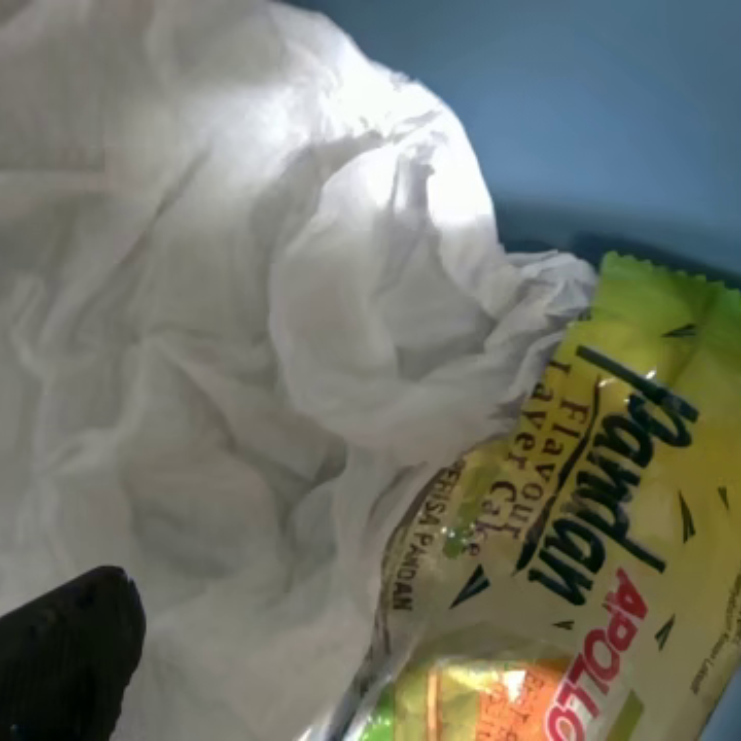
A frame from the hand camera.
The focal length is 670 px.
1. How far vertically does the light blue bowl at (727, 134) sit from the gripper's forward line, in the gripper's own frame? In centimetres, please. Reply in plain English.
6 centimeters up.
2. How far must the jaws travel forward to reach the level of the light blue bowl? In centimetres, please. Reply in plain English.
Approximately 3 centimeters.
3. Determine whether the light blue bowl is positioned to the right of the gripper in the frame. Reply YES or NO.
YES
